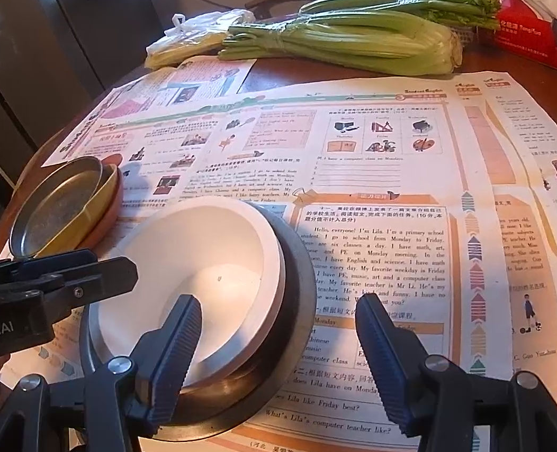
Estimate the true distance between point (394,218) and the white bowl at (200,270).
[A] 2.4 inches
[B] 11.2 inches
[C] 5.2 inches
[C] 5.2 inches
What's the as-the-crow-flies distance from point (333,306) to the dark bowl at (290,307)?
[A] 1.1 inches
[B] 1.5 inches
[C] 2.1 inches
[C] 2.1 inches
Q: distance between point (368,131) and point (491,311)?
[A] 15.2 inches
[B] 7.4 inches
[B] 7.4 inches
